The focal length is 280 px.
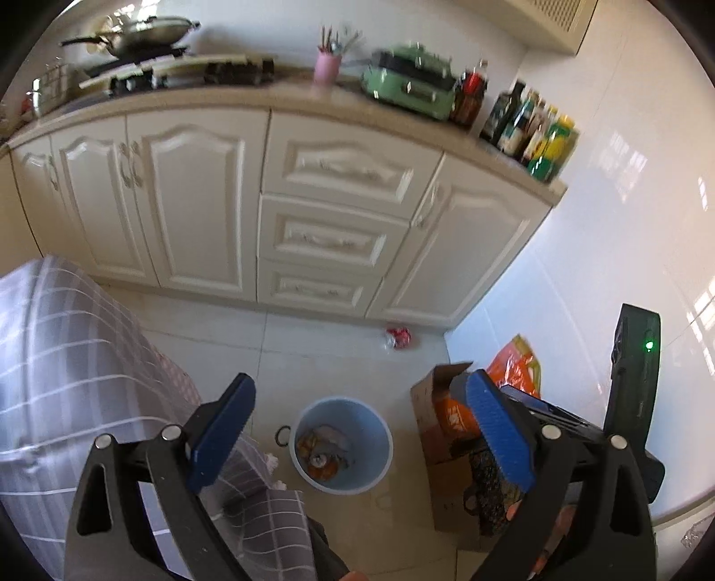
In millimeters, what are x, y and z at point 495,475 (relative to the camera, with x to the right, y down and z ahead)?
(370, 479, 567)

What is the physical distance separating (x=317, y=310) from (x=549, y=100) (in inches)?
46.78

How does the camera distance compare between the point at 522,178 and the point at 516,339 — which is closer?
the point at 522,178

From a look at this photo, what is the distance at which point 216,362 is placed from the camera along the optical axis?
33.64 inches

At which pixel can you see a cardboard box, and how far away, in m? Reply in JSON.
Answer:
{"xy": [438, 447], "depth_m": 0.751}

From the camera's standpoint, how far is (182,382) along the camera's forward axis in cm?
43.3

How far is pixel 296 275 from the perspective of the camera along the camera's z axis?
2.843ft

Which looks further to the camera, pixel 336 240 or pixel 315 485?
pixel 336 240

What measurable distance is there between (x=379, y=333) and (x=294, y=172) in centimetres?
74.8

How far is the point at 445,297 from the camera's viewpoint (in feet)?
3.247

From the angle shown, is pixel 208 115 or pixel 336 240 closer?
pixel 208 115

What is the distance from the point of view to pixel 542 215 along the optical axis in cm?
69.3

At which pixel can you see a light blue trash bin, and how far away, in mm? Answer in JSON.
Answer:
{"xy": [341, 442], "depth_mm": 768}

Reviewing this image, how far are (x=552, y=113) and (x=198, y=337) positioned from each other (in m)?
1.427

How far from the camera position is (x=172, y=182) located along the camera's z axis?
0.559 meters

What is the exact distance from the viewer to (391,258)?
0.830 meters

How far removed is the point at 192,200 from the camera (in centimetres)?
61.6

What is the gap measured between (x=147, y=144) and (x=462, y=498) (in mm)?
1297

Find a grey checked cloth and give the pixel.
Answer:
[67,380]

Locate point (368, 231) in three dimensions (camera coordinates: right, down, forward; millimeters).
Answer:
(25, -186, 746)
